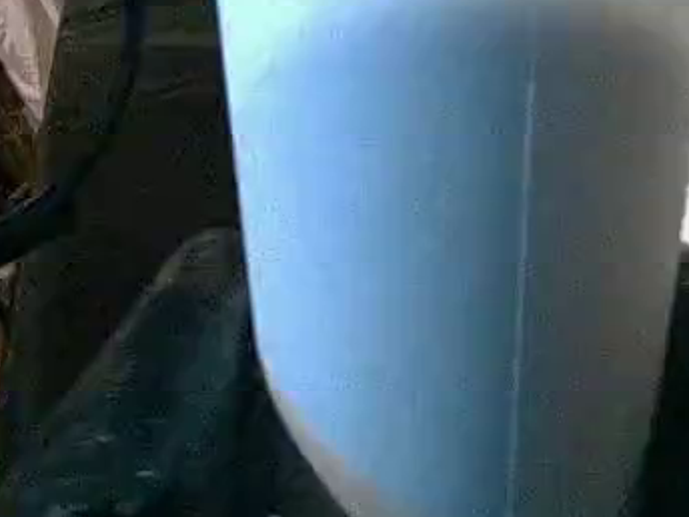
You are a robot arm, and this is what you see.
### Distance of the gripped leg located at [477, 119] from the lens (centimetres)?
Depth: 5.7 cm.

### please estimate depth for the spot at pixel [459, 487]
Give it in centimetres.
7.0 cm or so.

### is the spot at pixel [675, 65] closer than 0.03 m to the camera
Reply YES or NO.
NO.

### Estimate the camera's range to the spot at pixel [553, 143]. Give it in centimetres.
The spot at pixel [553, 143] sits about 5.8 cm away.

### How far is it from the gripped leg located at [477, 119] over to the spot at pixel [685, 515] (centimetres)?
Roughly 4.6 cm in a straight line.

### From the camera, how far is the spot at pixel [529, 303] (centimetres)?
Approximately 6.3 cm.

